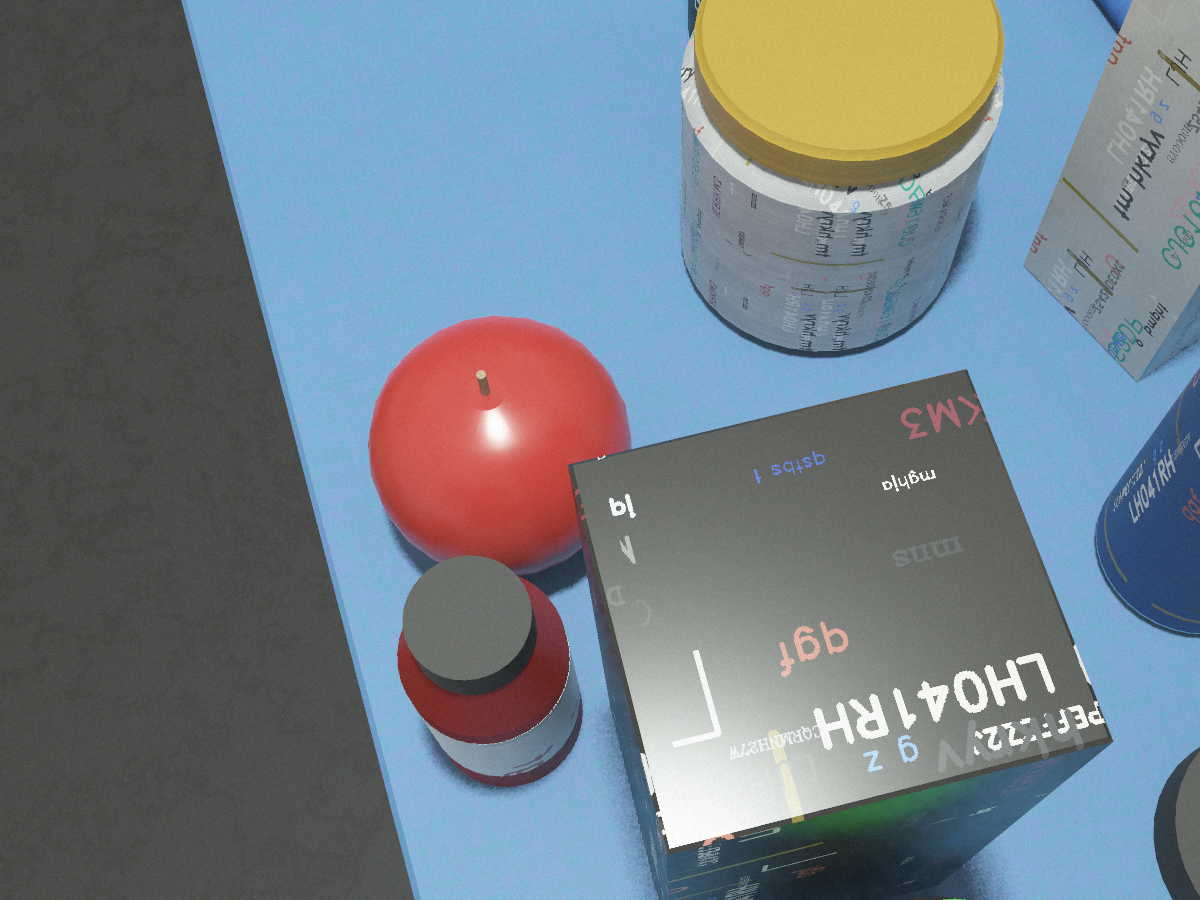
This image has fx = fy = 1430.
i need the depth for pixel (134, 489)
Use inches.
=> about 54.4in
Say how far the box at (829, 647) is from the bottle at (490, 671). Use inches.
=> about 4.3in
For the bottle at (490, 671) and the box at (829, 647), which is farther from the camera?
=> the bottle
